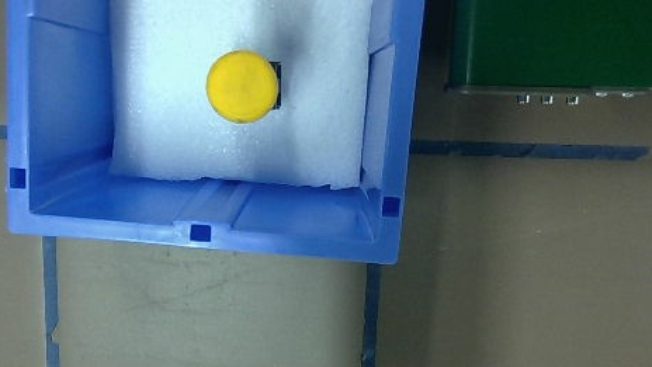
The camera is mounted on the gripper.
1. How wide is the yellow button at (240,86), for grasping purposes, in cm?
I'd put it at 4 cm.
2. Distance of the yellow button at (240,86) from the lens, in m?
The depth is 0.34 m.
